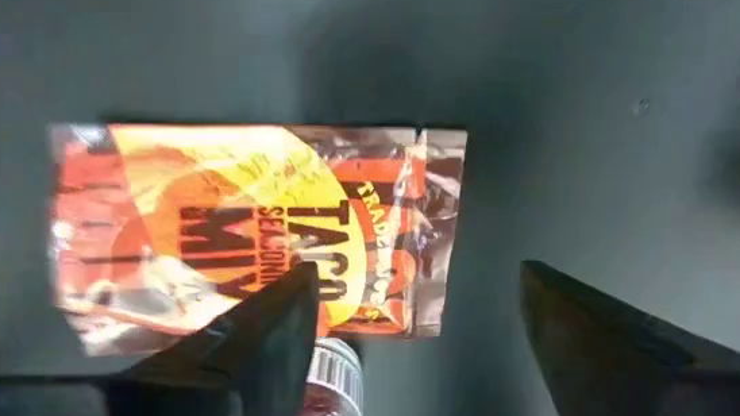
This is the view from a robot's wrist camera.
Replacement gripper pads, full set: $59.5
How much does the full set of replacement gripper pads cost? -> $59.5
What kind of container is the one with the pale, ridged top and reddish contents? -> jar
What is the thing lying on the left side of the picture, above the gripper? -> a taco seasoning packet
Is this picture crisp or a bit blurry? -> a bit blurry
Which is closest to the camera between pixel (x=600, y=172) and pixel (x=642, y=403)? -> pixel (x=642, y=403)
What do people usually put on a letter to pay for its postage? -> a stamp
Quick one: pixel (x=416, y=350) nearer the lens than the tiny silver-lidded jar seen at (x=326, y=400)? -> no
